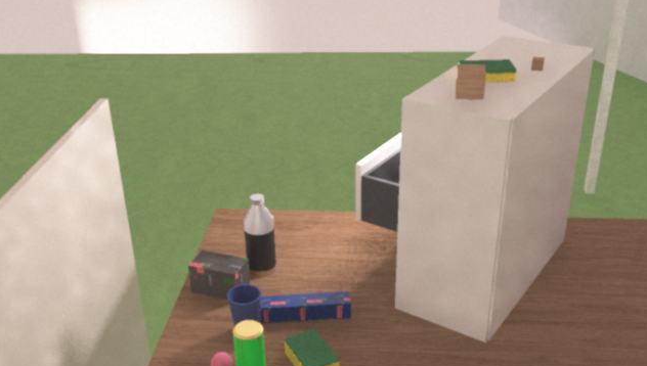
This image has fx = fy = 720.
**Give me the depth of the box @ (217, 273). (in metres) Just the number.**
1.5

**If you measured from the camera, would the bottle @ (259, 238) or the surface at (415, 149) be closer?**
surface at (415, 149)

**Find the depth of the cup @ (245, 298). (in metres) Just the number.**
1.5

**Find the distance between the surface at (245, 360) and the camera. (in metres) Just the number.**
1.3

